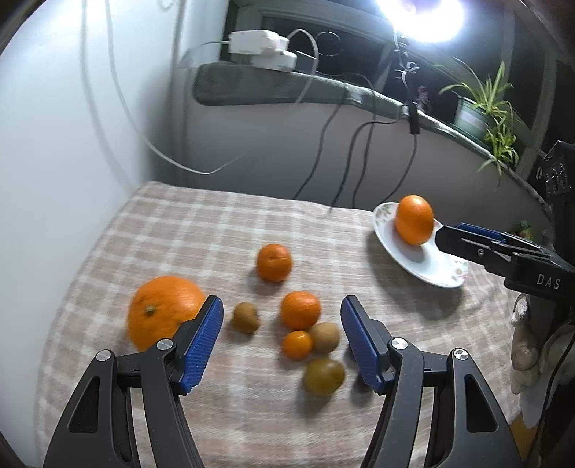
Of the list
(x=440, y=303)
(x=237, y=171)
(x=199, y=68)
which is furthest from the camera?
(x=237, y=171)

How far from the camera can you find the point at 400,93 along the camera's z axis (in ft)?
1.263

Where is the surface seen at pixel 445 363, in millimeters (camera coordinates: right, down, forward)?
(58, 46, 57)

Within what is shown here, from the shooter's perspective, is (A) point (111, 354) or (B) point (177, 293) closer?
(A) point (111, 354)

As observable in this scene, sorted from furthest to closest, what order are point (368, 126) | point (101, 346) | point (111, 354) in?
point (368, 126) → point (101, 346) → point (111, 354)

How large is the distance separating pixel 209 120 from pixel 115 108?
0.700 feet

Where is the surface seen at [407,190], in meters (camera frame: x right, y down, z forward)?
(0.296, -0.108, 0.494)

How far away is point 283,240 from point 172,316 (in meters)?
0.172

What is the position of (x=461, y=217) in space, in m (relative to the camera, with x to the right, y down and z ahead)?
(0.533, -0.055, 0.539)

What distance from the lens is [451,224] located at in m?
0.555

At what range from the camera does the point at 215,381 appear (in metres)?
0.143

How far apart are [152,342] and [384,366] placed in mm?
141

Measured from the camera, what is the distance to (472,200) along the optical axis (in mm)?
498

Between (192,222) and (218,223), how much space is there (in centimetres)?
3.6

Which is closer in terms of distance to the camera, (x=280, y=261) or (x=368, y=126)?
(x=280, y=261)

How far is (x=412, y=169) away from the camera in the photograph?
0.456 m

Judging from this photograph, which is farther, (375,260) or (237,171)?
(237,171)

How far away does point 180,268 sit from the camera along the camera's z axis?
0.725 ft

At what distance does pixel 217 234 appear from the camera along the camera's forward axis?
0.269 metres

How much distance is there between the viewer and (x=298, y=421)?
13.0 centimetres

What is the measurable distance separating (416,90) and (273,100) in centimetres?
99.2

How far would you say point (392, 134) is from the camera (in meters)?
0.407

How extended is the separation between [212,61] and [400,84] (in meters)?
0.493
